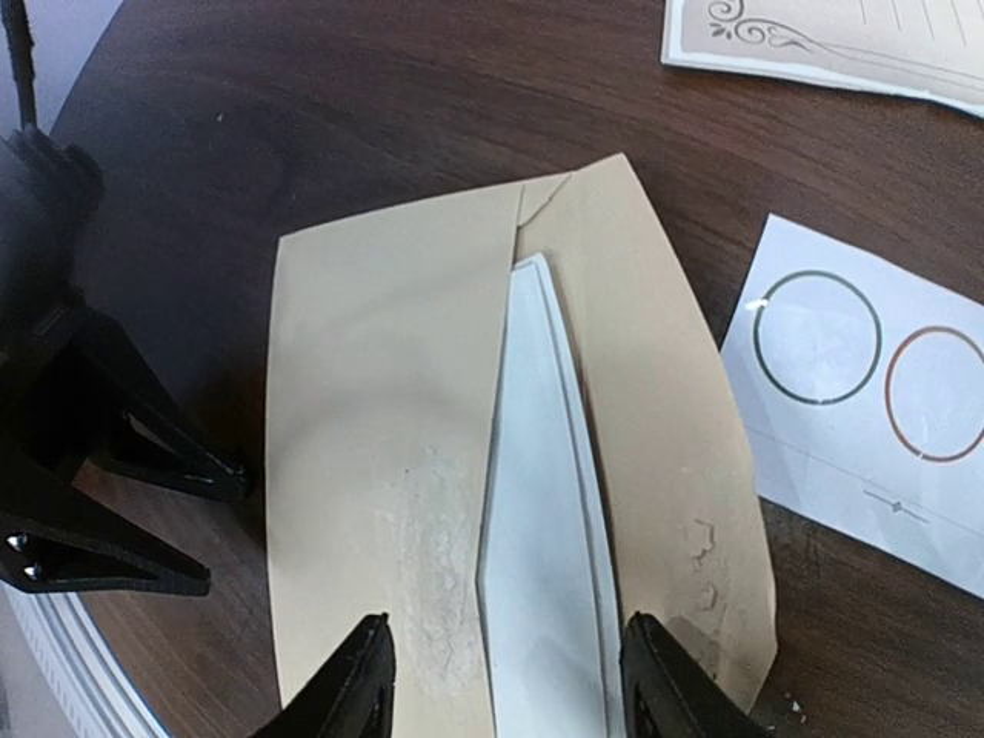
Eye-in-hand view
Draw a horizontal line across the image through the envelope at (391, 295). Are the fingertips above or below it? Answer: below
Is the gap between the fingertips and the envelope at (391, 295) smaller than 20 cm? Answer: yes
